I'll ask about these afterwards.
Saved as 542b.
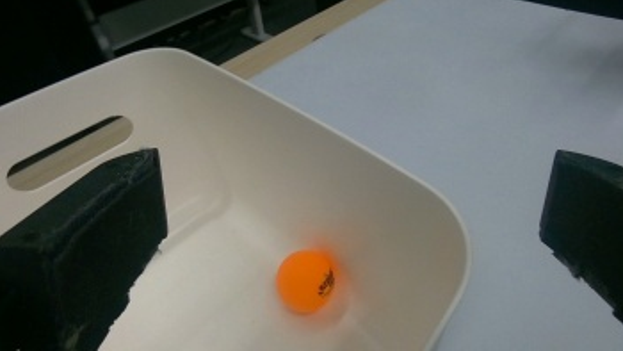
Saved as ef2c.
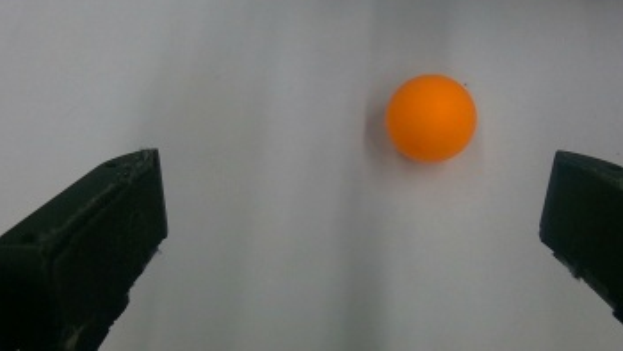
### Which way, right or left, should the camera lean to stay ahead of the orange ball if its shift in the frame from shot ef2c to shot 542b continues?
left

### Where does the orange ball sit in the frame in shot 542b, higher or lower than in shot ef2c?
lower

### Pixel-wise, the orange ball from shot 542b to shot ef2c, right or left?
right

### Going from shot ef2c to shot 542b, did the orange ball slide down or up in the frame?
down

